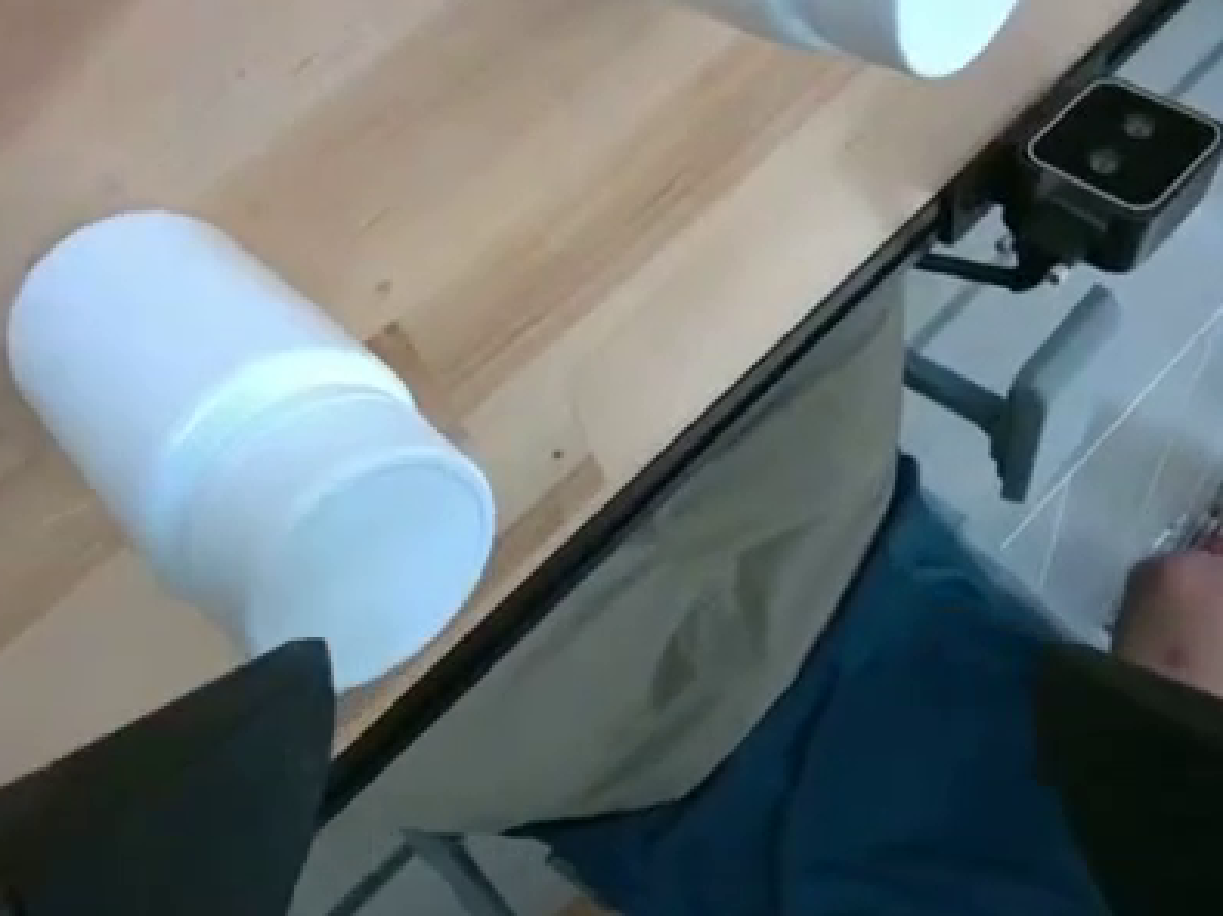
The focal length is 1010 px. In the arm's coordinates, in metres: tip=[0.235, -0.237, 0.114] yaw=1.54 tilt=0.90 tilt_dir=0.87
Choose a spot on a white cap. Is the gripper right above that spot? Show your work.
White cap: pixel (298, 502)
Going straight down, the gripper lands at: (454, 488)
Error right in the image ≈ -0.019 m
Error up in the image ≈ 0.009 m
Image right, in the arm's axes = (cos(yaw), sin(yaw)) = (cos(1.54), sin(1.54)) = (0.031, 1.000)
Image up, in the arm's axes = (-sin(yaw), cos(yaw)) = (-1.000, 0.031)
Move = error right × image right + error up × image up = -0.019 × (0.031, 1.000) + 0.009 × (-1.000, 0.031) = (-0.010, -0.019) m
New position = tip + move = (0.235, -0.237) + (-0.010, -0.019) = (0.225, -0.256) m
Distance to move = √((-0.010)² + (-0.019)²) = 0.021 m
Lined up (within 0.02 m)? 0.021 ≥ 0.02, so no
